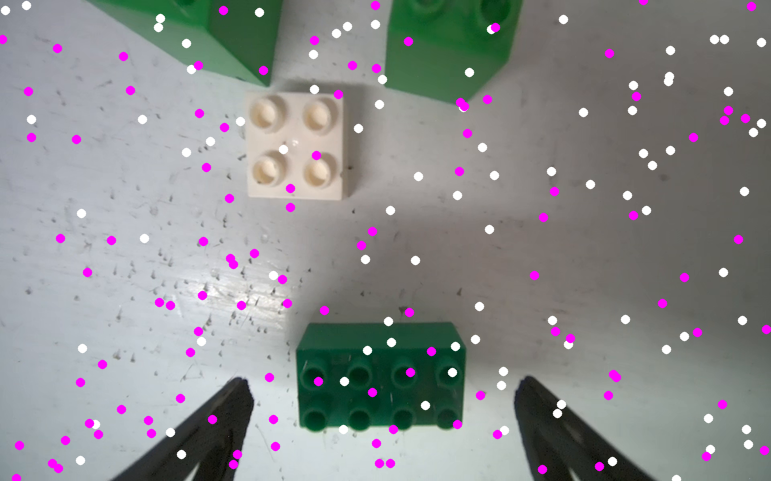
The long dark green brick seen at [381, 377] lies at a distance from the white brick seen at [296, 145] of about 3.2in.
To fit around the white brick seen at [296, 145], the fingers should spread 1.3in.
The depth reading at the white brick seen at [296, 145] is 3.5in.
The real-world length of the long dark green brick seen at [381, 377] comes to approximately 2.4in.
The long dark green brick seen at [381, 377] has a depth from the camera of 3.9in.
